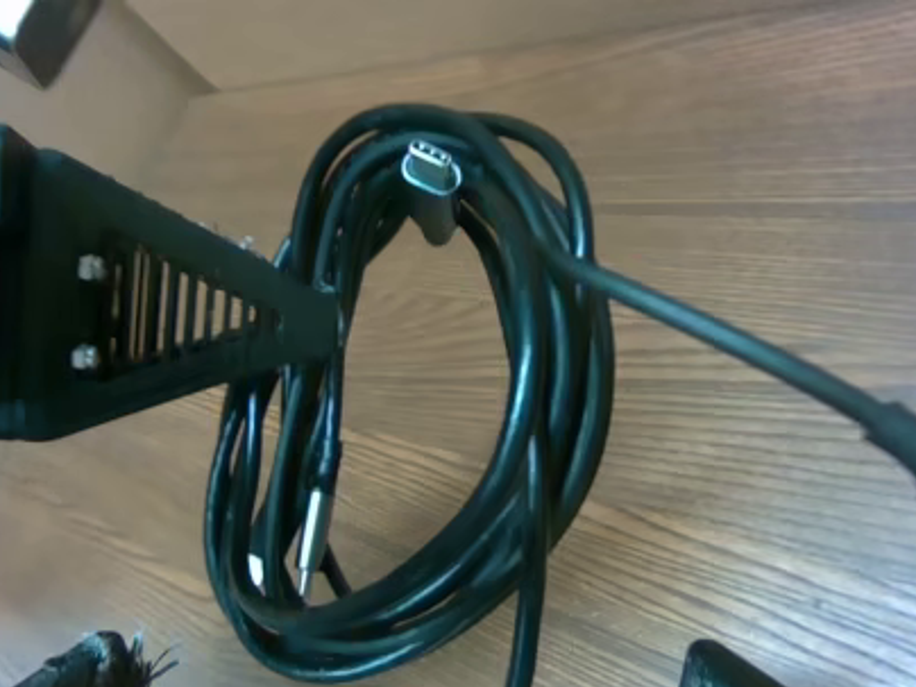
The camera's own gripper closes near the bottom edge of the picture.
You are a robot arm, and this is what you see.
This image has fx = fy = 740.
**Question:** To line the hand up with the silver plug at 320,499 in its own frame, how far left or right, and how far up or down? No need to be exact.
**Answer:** 0.03 meters to the left and 0.04 meters down.

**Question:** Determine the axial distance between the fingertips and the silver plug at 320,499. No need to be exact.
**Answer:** 0.10 meters.

